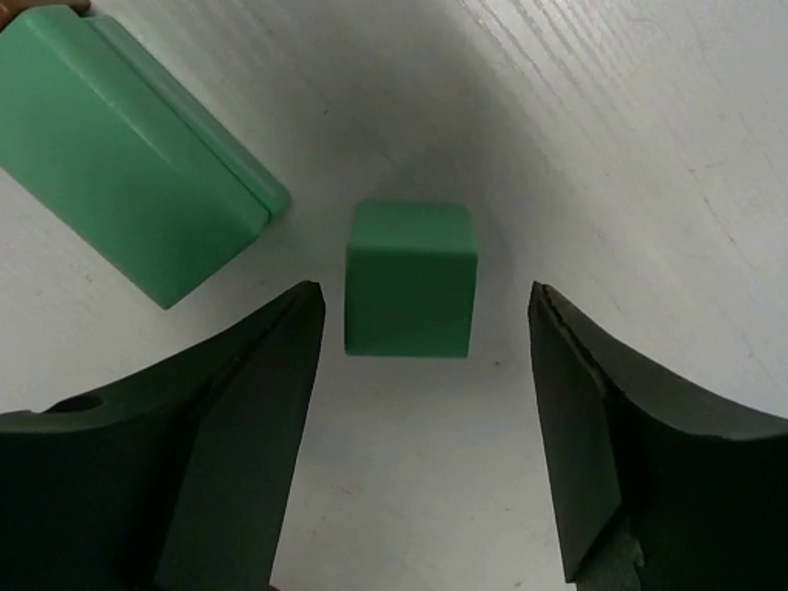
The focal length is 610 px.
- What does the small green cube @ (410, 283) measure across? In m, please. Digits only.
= 0.029
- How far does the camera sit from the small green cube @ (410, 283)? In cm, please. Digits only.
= 13.7
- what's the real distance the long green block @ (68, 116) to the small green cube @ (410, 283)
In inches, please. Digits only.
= 3.0
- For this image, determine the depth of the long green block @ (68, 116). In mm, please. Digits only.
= 117
